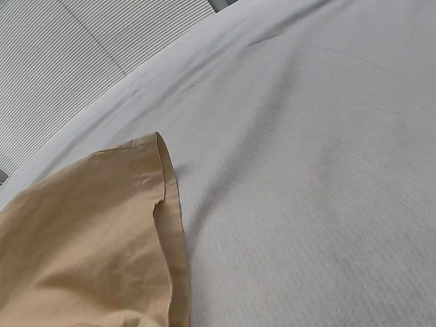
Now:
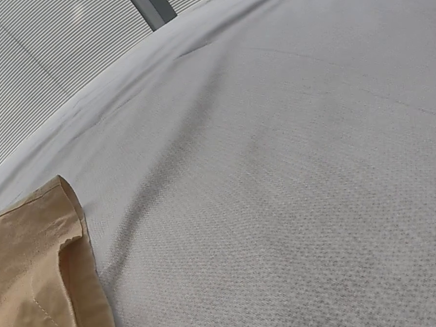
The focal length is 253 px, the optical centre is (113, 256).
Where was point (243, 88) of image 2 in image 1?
[317, 93]
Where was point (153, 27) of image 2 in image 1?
[216, 8]
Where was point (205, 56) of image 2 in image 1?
[276, 48]
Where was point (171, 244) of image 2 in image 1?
[240, 246]
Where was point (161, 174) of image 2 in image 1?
[232, 172]
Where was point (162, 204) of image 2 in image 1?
[233, 204]
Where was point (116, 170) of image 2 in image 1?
[182, 160]
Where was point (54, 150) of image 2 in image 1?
[112, 128]
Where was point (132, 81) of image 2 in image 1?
[196, 64]
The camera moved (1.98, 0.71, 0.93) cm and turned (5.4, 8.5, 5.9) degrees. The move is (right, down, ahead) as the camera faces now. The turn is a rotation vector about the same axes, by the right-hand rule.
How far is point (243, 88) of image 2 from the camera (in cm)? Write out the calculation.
Match in image 1: (317, 93)
Lens distortion: too large to triangulate
Depth by eye ≈ 17.4 cm
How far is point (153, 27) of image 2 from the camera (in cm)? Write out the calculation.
Match in image 1: (216, 8)
Lens distortion: too large to triangulate
Depth by eye ≈ 82.1 cm
